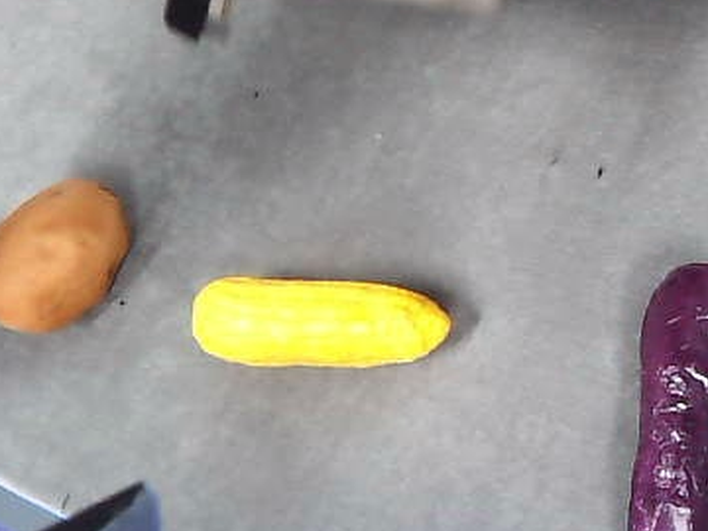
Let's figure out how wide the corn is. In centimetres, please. 4.0 cm
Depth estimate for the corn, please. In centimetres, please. 40.2 cm
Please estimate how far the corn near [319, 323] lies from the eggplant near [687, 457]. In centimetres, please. 17.4 cm
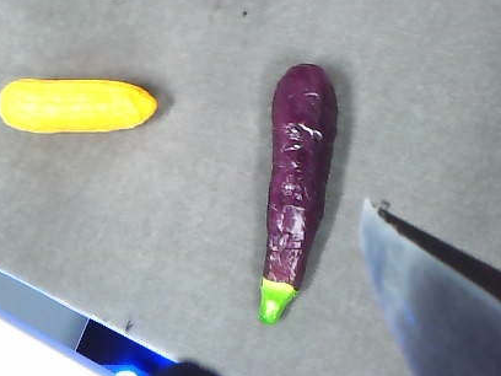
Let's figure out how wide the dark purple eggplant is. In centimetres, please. 3.6 cm
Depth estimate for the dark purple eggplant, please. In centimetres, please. 34.6 cm
